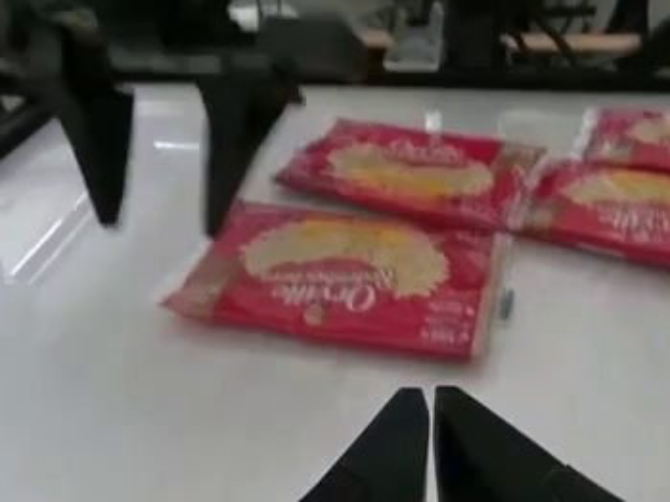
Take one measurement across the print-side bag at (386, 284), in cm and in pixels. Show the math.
Physical span ≈ 16.1 cm
Edges: (202, 258), (496, 300)
Span in the image = √((496 - 202)² + (300 - 258)²) = 297 px
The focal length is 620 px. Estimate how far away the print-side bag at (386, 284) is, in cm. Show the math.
Distance = focal length · physical span / span in the image = 620 · 16.1 / 297 = 33.6 cm
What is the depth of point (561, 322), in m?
0.313
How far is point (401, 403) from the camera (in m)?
0.099
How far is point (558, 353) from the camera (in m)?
0.296
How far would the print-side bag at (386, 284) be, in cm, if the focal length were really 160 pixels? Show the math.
Distance = focal length · physical span / span in the image = 160 · 16.1 / 297 = 8.7 cm
